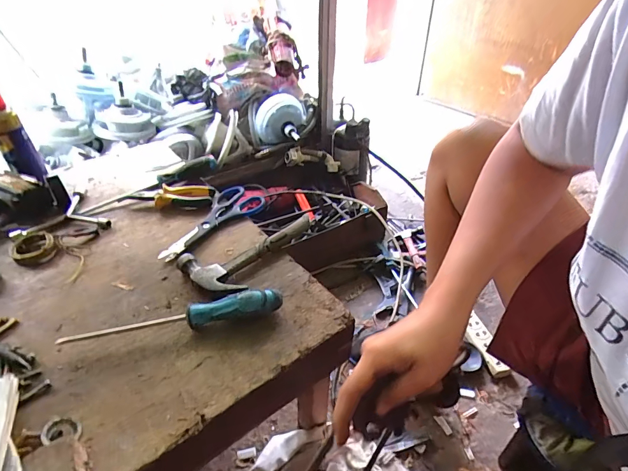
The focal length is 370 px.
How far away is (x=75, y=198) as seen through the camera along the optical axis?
24.93 inches

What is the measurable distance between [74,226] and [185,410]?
37.3 cm

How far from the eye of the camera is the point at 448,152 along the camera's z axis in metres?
0.518

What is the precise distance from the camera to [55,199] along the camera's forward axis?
615 millimetres

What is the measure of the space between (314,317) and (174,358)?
0.166 meters

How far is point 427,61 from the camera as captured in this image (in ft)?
6.559

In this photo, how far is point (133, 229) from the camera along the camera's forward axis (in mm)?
585

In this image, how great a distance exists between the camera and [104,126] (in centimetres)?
88.1

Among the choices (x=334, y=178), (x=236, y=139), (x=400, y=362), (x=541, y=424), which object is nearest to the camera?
(x=400, y=362)

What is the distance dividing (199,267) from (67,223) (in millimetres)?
259

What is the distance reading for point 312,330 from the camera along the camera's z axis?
438mm

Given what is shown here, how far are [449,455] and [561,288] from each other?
37.6cm

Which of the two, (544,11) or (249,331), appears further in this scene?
(544,11)

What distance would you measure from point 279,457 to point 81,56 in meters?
0.952

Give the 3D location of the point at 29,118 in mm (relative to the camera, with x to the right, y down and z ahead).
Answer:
(-748, -307, 965)

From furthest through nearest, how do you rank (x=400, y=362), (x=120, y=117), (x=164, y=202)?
1. (x=120, y=117)
2. (x=164, y=202)
3. (x=400, y=362)

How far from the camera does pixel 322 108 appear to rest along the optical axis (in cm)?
112.1

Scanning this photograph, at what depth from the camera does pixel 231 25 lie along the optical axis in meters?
1.093

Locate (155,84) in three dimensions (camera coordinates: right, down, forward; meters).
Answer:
(-0.429, -0.410, 0.994)

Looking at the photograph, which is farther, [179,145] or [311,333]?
[179,145]

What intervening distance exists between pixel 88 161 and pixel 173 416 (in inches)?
24.89

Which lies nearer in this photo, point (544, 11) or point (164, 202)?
point (164, 202)

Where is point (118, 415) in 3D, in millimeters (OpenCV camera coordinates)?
(-191, 176, 359)
